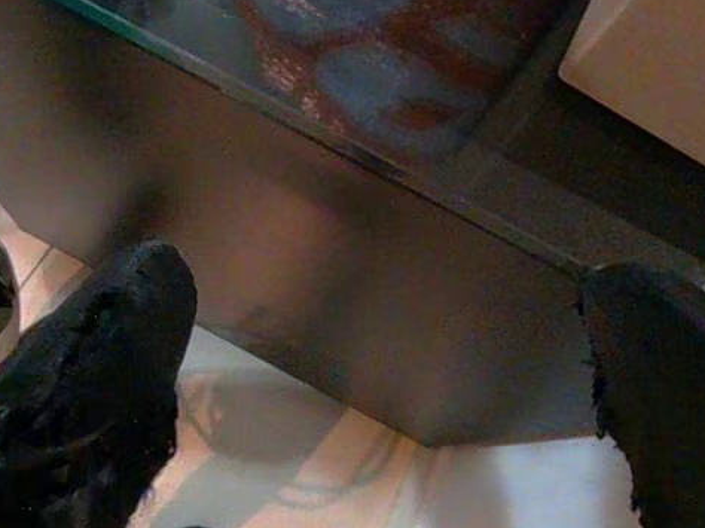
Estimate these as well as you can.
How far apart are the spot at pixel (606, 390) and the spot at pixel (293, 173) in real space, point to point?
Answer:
Roughly 22.8 cm in a straight line.
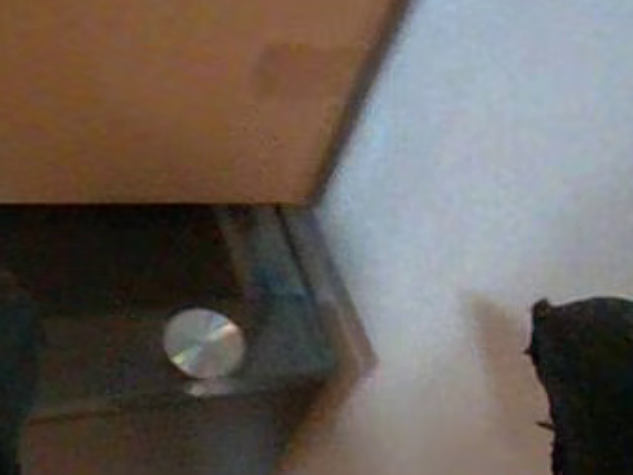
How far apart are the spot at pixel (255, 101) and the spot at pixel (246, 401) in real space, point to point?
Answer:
Roughly 10.7 cm in a straight line.
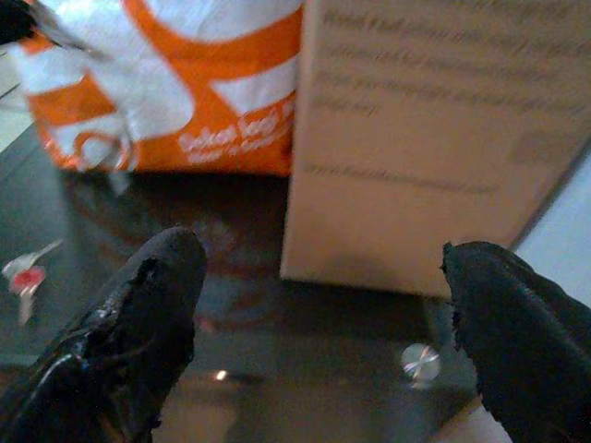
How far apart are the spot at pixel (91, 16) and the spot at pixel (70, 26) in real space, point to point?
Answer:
Roughly 2.2 cm in a straight line.
